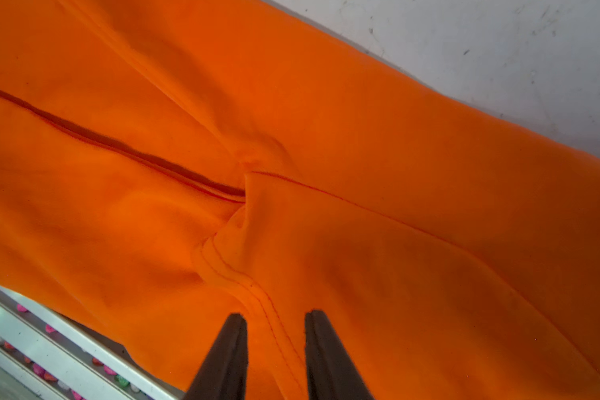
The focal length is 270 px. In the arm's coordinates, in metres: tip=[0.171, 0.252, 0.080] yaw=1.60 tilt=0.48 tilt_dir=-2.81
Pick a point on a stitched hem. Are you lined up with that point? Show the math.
Stitched hem: pixel (259, 292)
Where the gripper would land: (289, 275)
Offset right in the image ≈ -0.016 m
Offset up in the image ≈ -0.010 m
Image right, in the arm's axes = (cos(yaw), sin(yaw)) = (cos(1.60), sin(1.60)) = (-0.029, 1.000)
Image up, in the arm's axes = (-sin(yaw), cos(yaw)) = (-1.000, -0.029)
Move = offset right * image right + offset up * image up = -0.016 * (-0.029, 1.000) + (-0.010) * (-1.000, -0.029) = (0.010, -0.016) m
New position = tip + move = (0.171, 0.252) + (0.010, -0.016) = (0.181, 0.236) m
Length of the move = sqrt(0.010^2 + (-0.016)^2) = 0.019 m
Lined up (within 0.02 m)? 0.019 < 0.02, so yes
